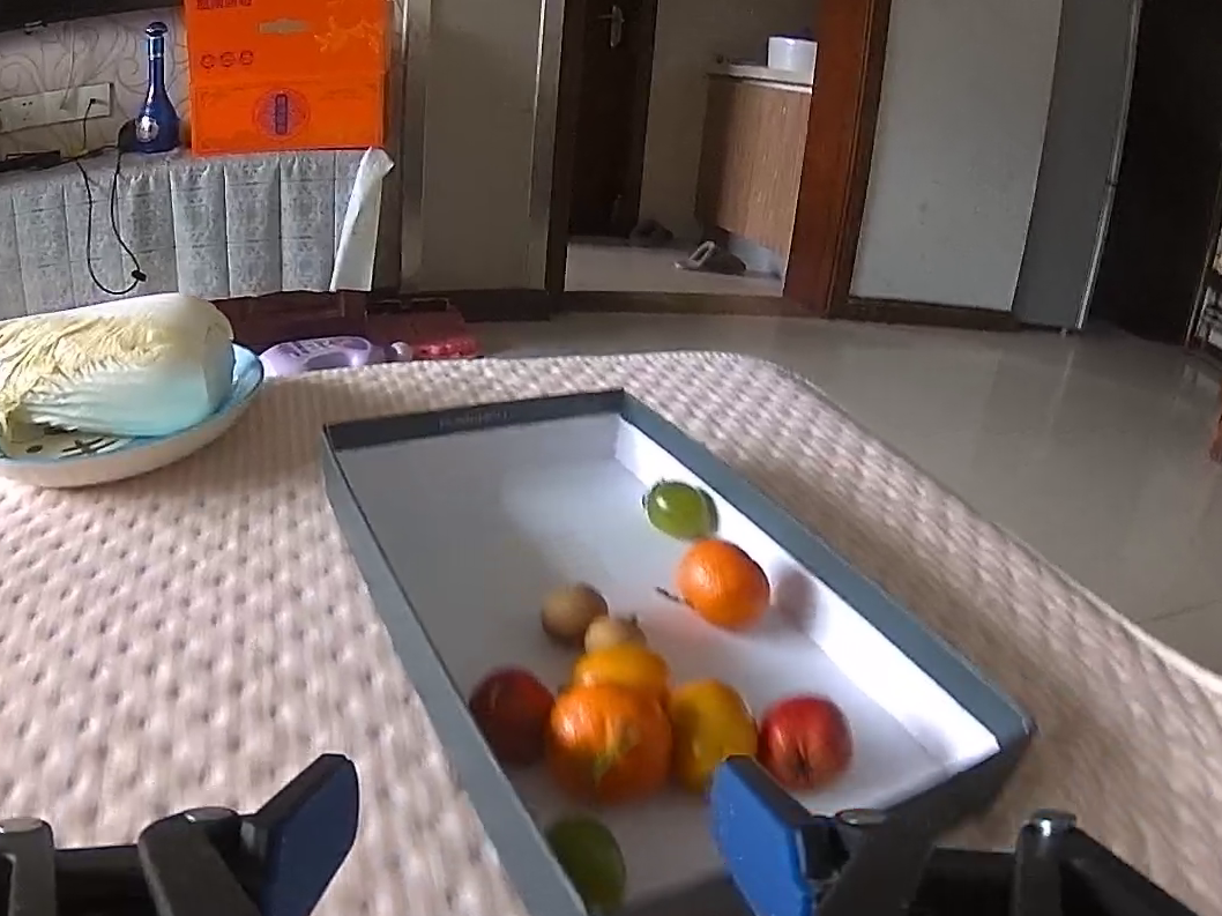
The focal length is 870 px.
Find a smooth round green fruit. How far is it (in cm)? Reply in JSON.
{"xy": [684, 512], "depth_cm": 40.9}
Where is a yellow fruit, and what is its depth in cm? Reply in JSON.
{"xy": [709, 715], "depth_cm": 27.0}
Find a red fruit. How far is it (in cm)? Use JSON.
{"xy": [805, 742], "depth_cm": 26.4}
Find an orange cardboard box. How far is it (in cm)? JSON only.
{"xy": [285, 58], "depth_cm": 142.1}
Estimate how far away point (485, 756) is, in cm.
23.8
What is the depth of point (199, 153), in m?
1.516
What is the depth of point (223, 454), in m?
0.474
